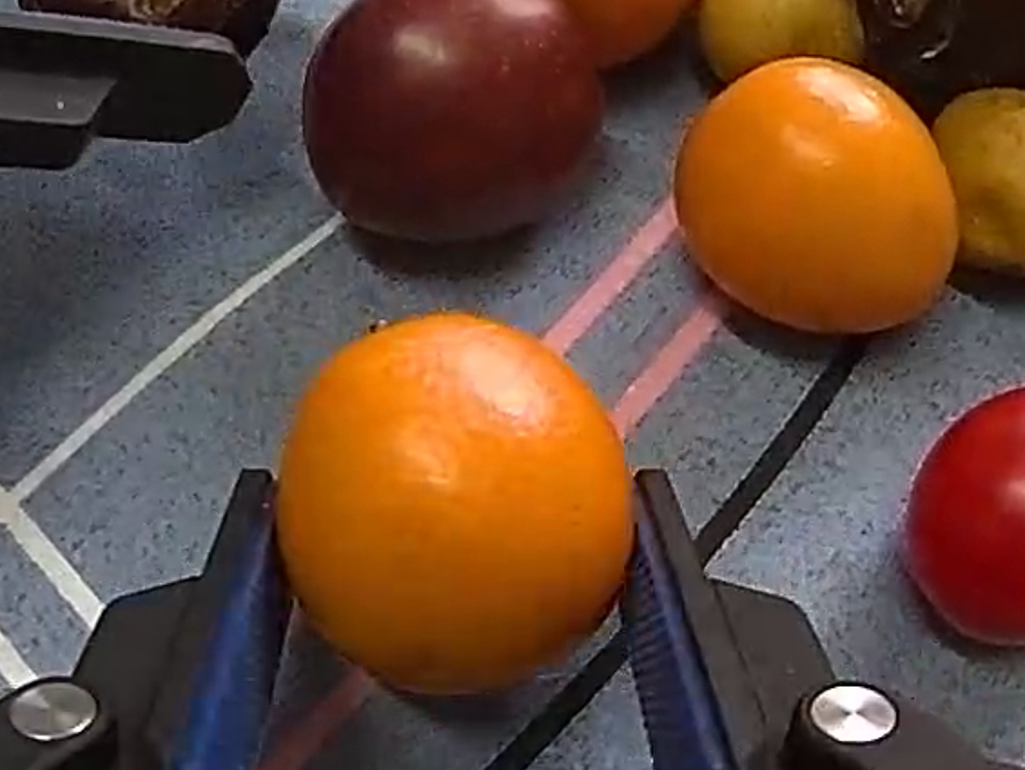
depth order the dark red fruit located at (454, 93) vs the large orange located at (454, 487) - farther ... the dark red fruit
